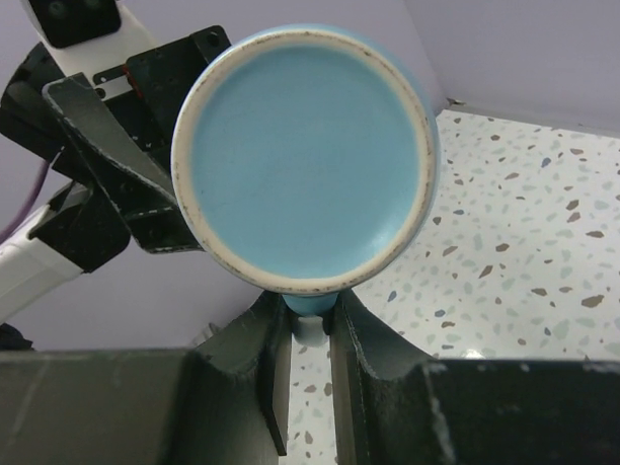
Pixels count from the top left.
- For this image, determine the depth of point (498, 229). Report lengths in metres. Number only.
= 0.605
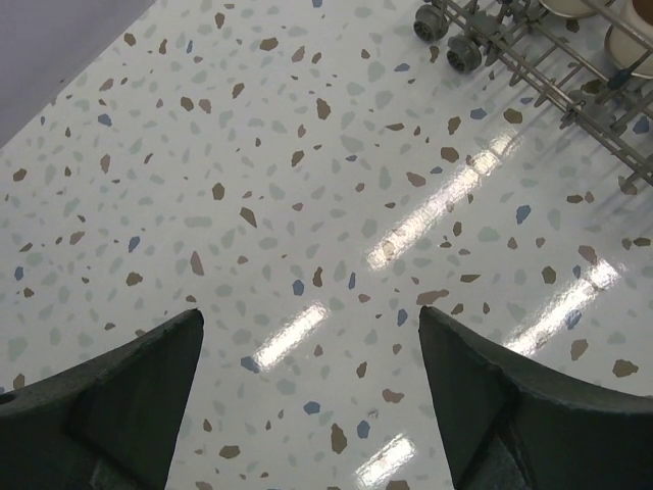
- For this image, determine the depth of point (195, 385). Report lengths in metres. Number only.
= 0.396
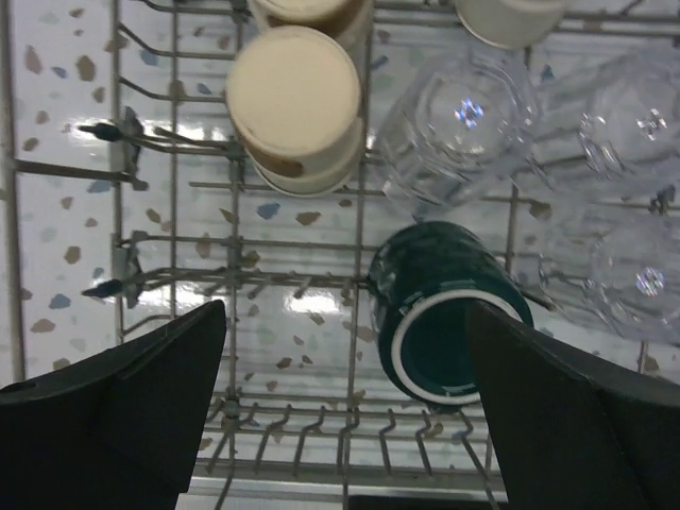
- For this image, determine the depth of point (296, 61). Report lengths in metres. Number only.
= 0.198
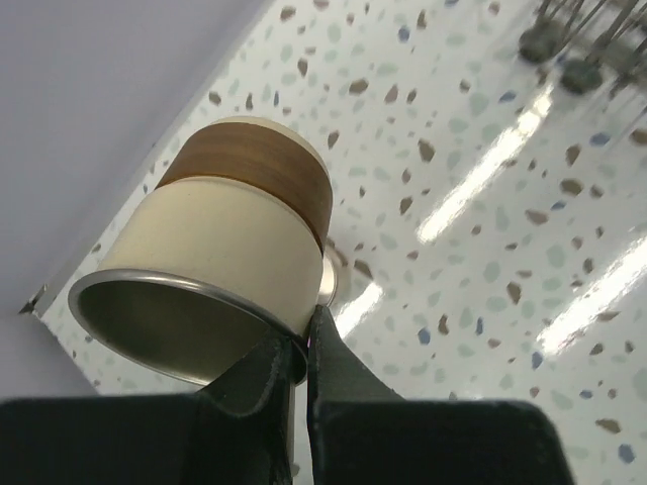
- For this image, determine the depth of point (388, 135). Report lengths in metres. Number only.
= 0.411
